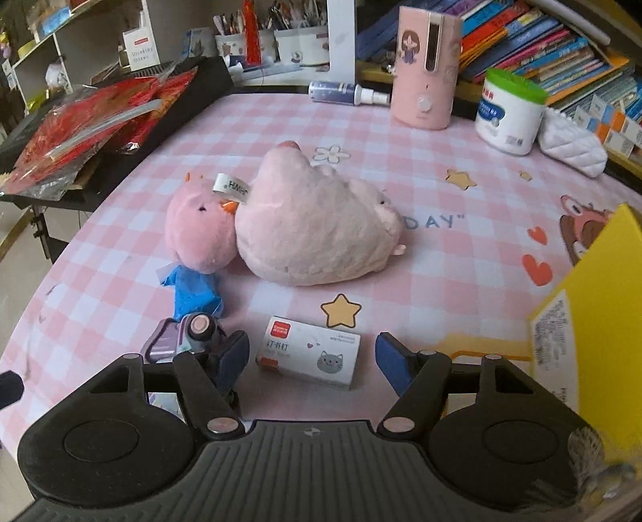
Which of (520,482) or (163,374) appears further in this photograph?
(163,374)

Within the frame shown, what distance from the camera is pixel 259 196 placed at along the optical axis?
0.521ft

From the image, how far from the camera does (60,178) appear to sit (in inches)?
9.73

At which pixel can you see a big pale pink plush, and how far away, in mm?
(317, 229), 158 mm

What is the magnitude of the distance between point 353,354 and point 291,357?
0.114 ft

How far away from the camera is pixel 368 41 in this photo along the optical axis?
0.397 metres

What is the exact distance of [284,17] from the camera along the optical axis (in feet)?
1.550

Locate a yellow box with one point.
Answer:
(594, 312)

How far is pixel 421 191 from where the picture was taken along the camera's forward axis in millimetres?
265

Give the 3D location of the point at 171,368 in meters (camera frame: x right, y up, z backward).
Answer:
(-0.042, -0.032, -0.082)

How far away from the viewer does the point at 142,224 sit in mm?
259

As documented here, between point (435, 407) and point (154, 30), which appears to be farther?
point (154, 30)

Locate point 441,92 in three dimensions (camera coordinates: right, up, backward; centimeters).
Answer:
(16.4, 21.6, -30.2)

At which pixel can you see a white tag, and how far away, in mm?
[230,183], 151 mm

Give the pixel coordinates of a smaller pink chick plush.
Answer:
(200, 229)

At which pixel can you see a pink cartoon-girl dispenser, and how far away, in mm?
(425, 67), 277 mm

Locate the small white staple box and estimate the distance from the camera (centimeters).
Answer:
(309,353), 16.4 centimeters

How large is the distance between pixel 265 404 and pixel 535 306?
208 mm

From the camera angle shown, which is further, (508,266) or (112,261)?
(112,261)

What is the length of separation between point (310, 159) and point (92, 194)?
276mm

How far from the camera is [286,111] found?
388 mm

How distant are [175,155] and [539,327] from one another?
413 millimetres

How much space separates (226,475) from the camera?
0.138ft
